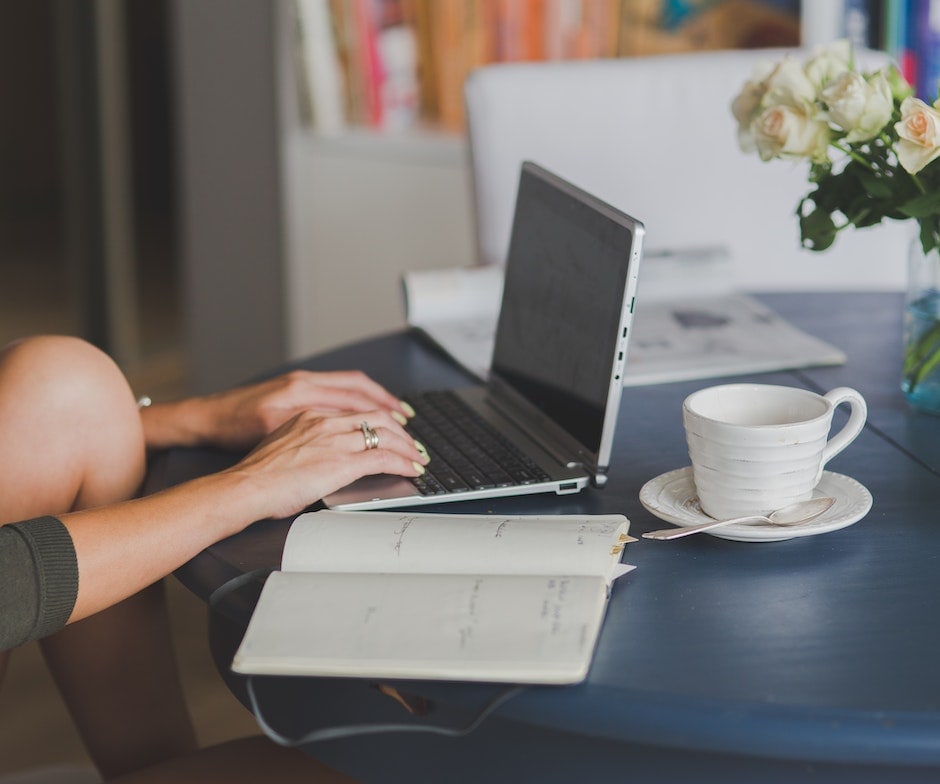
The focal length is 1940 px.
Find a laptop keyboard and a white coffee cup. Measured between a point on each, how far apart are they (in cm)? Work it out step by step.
Laptop keyboard: pixel (465, 448), depth ≈ 134.9 cm
White coffee cup: pixel (762, 444), depth ≈ 116.2 cm
Offset across the image ≈ 17.8 cm
Depth offset = 134.9 - 116.2 = 18.7 cm
Total distance = √(offset across the image² + depth offset²) = √(17.8² + 18.7²) = 25.8 cm
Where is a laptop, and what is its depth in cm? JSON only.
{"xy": [534, 362], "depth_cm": 142.7}
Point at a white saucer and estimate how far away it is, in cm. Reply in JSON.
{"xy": [688, 510], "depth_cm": 121.7}
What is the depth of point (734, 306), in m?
1.748
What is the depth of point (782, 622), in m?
1.092
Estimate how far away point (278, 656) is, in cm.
105.3
